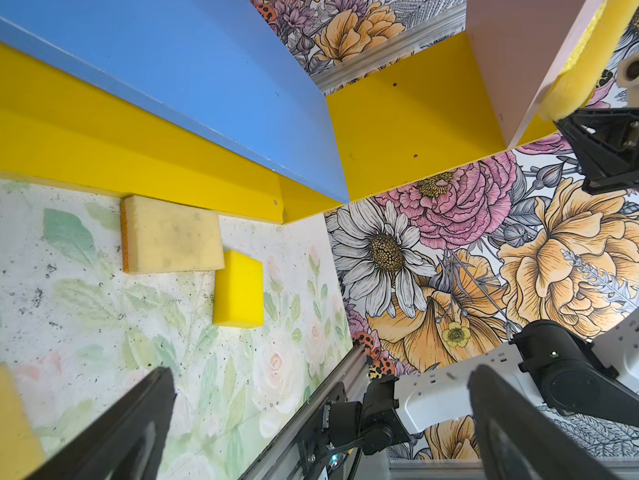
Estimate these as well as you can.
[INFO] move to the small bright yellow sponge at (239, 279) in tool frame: left by 4.1 inches, down by 6.4 inches, forward by 10.1 inches
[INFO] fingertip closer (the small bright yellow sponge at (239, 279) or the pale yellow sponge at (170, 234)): the pale yellow sponge
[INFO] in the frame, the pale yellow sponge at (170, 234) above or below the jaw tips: above
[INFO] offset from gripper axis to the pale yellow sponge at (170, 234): left by 6.1 inches, down by 2.9 inches
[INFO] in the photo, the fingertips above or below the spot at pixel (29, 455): above
